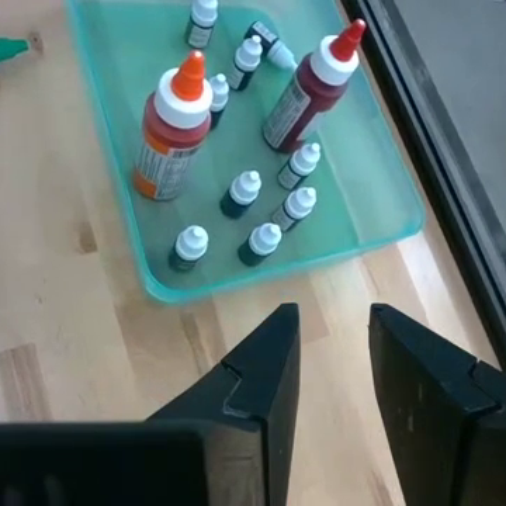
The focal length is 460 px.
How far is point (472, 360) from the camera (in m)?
0.078
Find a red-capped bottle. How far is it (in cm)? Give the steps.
Location: (319, 82)
Opposite edges: (297, 71), (339, 97)
Size in pixels = sqrt((339 - 297)^2 + (97 - 71)^2) = 49 px
Physical size ≈ 3.2 cm
Distance = focal length * physical size / size in pixels = 460 * 3.2 / 49 = 30.0 cm
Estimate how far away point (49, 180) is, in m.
0.281
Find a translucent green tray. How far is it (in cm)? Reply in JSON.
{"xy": [128, 33], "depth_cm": 33.9}
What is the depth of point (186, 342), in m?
0.281
